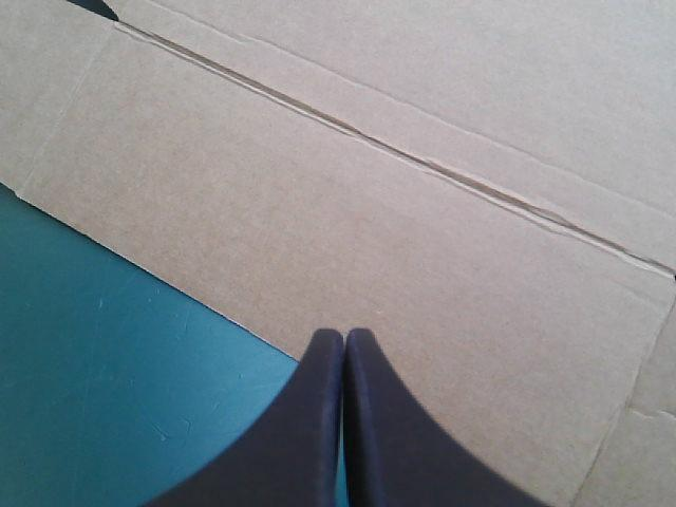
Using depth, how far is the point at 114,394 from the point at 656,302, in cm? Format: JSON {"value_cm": 22.9}
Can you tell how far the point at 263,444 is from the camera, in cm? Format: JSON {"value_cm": 7.3}
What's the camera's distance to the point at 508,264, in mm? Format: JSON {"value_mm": 234}
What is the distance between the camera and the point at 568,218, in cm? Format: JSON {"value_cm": 22.9}
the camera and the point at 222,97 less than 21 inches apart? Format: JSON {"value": true}
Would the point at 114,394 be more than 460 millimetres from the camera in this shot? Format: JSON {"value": false}
